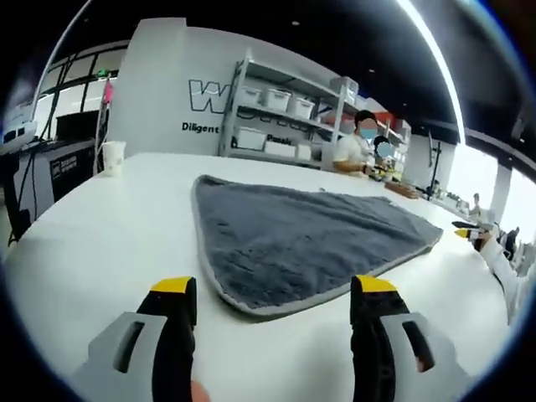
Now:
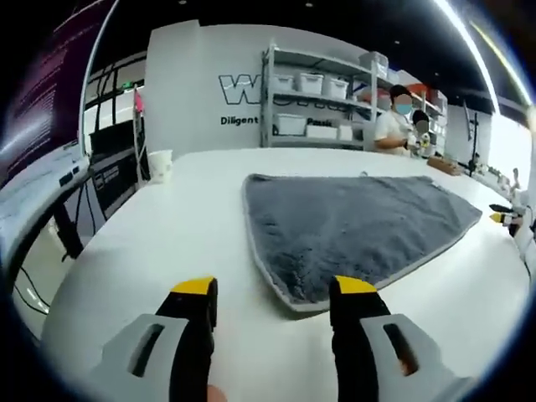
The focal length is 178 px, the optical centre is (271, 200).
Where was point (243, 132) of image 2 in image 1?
[202, 140]
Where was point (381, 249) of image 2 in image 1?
[344, 255]
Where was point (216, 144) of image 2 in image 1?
[174, 149]
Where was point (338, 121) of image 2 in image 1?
[298, 140]
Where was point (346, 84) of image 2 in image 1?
[312, 105]
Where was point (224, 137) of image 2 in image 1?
[182, 143]
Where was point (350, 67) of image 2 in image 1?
[319, 89]
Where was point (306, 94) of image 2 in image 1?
[271, 110]
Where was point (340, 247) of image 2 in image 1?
[298, 253]
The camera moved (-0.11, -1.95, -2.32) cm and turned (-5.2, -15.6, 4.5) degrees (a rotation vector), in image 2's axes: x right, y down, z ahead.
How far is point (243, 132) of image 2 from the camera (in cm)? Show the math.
Match in image 1: (202, 140)
Lens distortion: too large to triangulate
Depth ≈ 242.0 cm
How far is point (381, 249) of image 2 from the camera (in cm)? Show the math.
Match in image 1: (344, 255)
Lens distortion: too large to triangulate
Depth ≈ 18.8 cm
